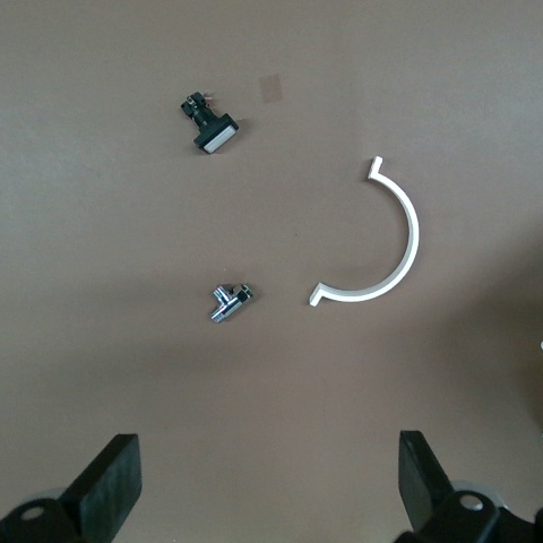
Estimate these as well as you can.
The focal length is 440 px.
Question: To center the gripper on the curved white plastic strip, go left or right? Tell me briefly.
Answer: Easy: right.

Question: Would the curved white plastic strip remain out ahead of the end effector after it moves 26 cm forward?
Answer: Yes.

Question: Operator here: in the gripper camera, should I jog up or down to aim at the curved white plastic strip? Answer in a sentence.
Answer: Move the hand up.

